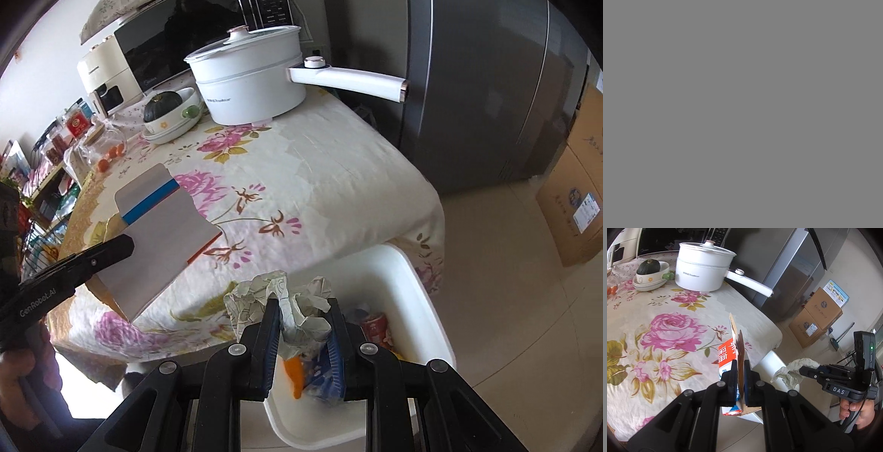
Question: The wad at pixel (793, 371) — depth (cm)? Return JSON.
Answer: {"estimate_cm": 17.2}

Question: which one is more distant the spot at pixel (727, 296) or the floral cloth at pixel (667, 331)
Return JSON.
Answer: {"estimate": "spot at pixel (727, 296)"}

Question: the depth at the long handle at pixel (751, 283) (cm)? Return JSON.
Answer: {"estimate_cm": 38.1}

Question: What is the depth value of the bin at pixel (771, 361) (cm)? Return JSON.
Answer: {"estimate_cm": 40.1}

